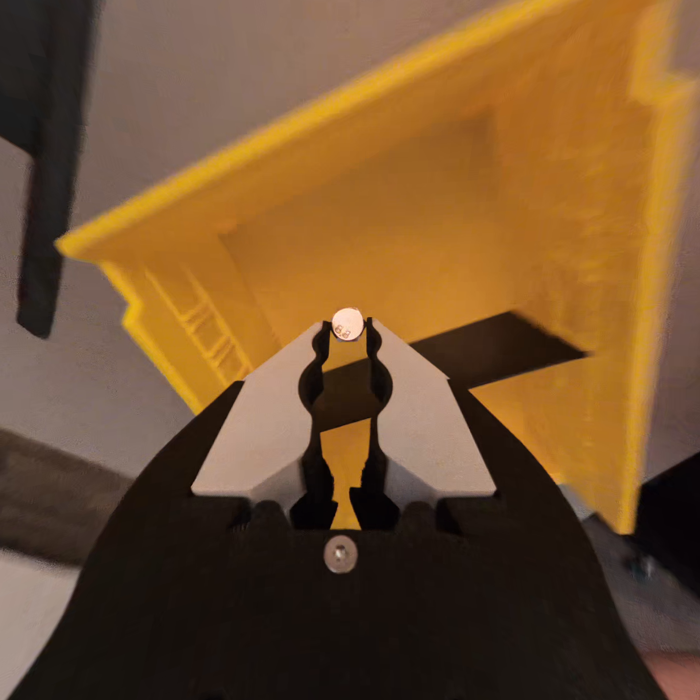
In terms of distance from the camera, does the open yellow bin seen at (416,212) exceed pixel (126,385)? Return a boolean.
false

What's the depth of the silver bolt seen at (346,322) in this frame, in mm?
147 mm

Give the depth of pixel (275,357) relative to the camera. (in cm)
10.7 cm

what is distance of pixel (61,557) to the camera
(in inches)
69.2 in

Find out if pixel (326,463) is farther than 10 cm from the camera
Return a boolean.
true

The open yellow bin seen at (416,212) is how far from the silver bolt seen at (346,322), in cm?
10.4 cm

